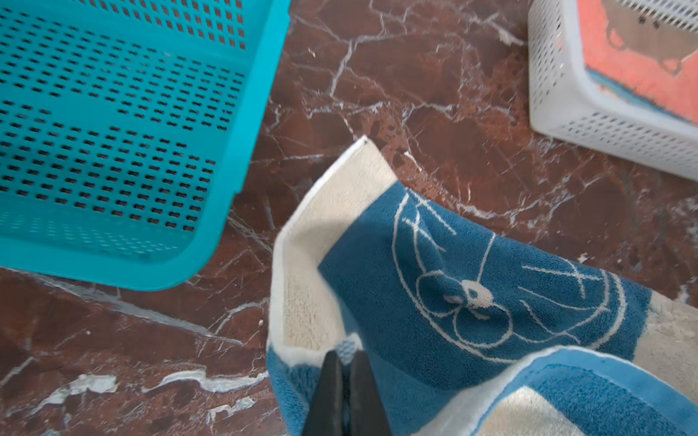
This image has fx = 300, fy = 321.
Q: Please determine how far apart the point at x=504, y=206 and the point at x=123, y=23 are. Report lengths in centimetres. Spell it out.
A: Forty-five centimetres
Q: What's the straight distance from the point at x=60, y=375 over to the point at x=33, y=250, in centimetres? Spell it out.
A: Thirteen centimetres
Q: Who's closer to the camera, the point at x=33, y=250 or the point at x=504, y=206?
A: The point at x=33, y=250
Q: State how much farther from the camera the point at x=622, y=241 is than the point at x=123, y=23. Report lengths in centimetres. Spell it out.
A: Seven centimetres
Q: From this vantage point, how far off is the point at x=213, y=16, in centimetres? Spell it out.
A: Twenty-eight centimetres
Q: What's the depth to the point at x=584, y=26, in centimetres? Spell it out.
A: Thirty-six centimetres
